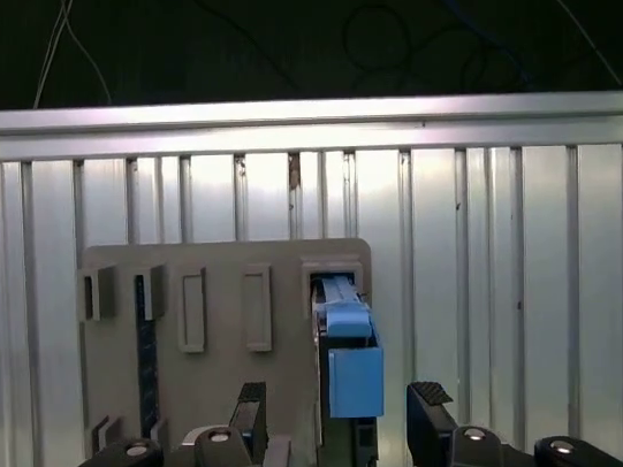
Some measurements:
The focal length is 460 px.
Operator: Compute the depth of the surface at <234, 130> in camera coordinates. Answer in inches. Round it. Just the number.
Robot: 13
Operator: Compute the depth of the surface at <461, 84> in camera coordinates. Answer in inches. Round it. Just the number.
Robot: 45
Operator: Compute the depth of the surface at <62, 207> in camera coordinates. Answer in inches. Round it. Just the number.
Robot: 13
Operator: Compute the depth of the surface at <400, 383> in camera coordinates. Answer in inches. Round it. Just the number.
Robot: 13
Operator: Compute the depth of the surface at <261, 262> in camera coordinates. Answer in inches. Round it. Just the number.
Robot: 13
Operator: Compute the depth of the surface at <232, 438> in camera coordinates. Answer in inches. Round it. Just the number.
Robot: 4
